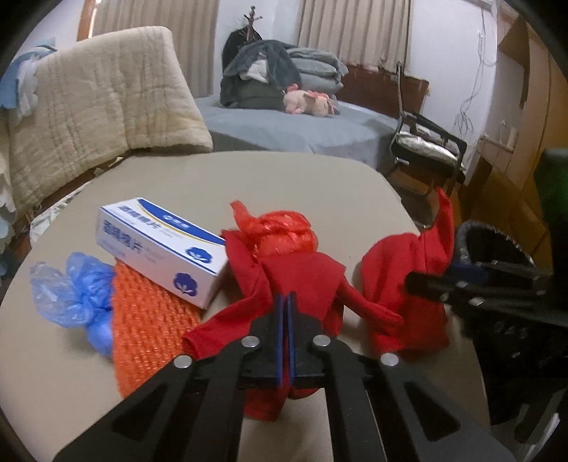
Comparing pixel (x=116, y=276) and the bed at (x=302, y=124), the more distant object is the bed at (x=302, y=124).
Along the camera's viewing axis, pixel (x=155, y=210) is 15.3cm out.
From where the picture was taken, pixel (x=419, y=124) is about 84.4cm away.
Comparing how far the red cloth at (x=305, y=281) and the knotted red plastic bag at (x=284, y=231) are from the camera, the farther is the knotted red plastic bag.
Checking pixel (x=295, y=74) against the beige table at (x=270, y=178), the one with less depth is the beige table at (x=270, y=178).
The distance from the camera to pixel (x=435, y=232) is 15.9cm.
